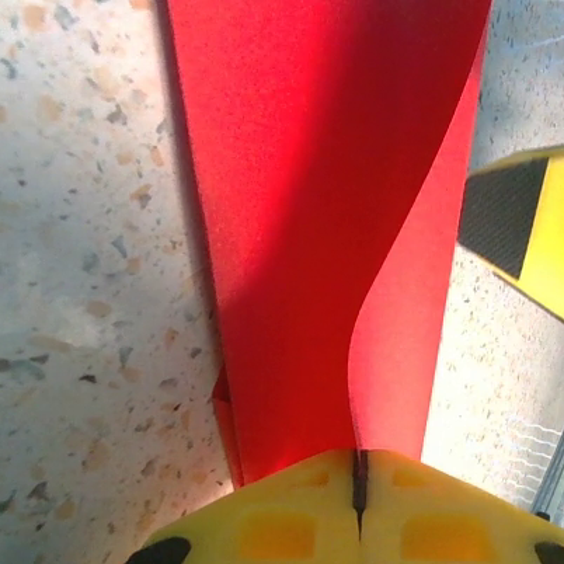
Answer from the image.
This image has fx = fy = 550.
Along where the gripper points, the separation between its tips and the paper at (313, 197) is 0.9 inches.
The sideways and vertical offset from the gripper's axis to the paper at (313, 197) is 0.3 inches to the left and 1.7 inches up.
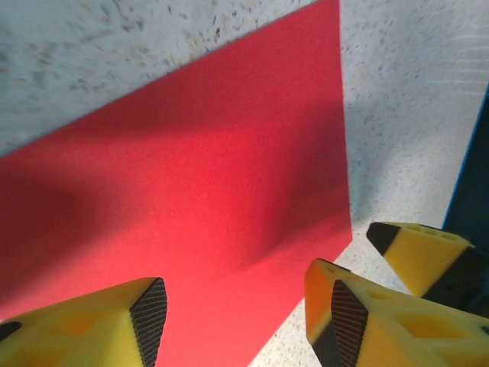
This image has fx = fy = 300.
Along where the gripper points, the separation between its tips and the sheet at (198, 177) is 1.8 inches.
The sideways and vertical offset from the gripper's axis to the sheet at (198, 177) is 0.9 inches to the left and 0.7 inches up.
